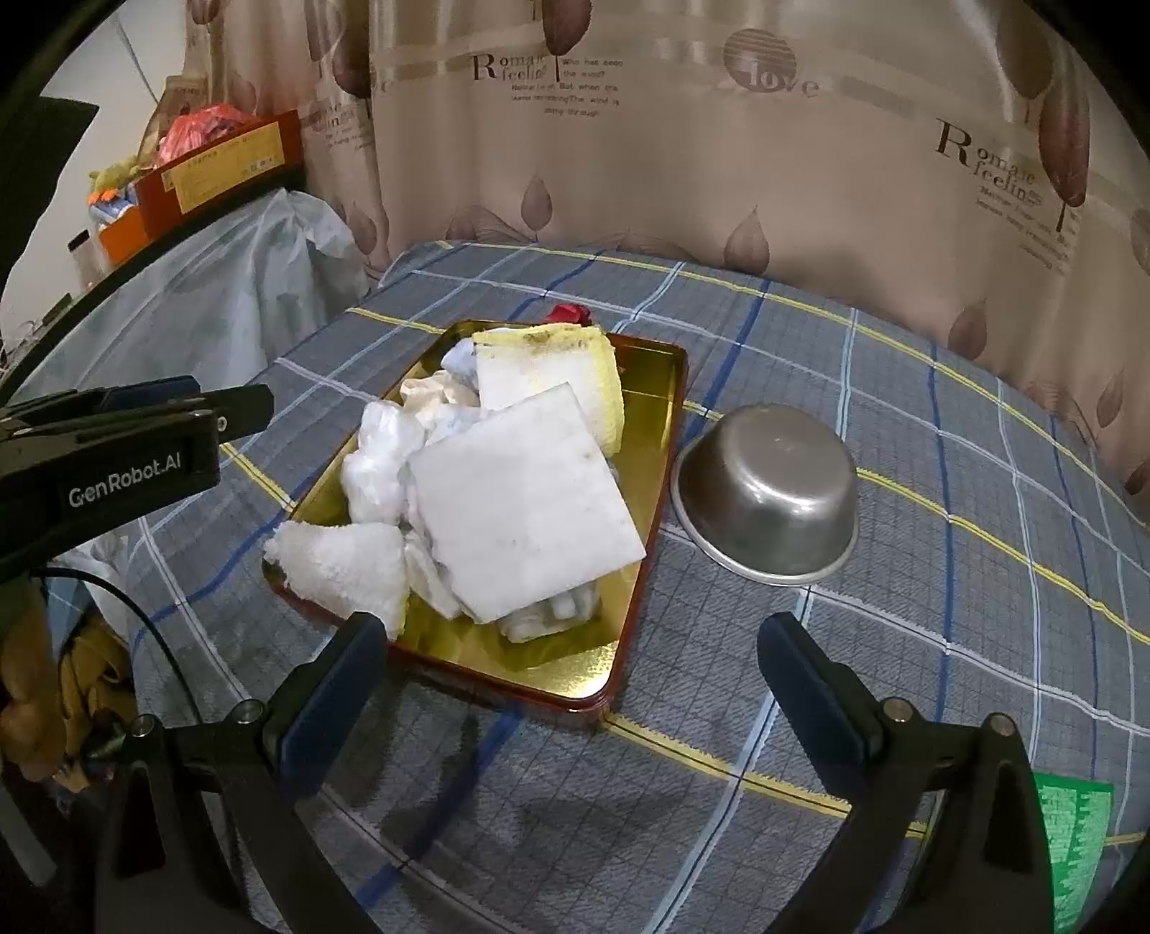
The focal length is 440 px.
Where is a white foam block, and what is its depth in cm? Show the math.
Location: (521, 504)
Edges: (432, 545), (608, 468)
Size in pixels = sqrt((608 - 432)^2 + (545 - 468)^2) = 192 px
True size ≈ 6.9 cm
Depth = focal length * true size / size in pixels = 440 * 6.9 / 192 = 15.8 cm
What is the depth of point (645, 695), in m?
0.183
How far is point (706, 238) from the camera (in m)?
0.429
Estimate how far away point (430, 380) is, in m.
0.279
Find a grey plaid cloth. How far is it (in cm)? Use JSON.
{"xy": [709, 831], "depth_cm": 13.8}
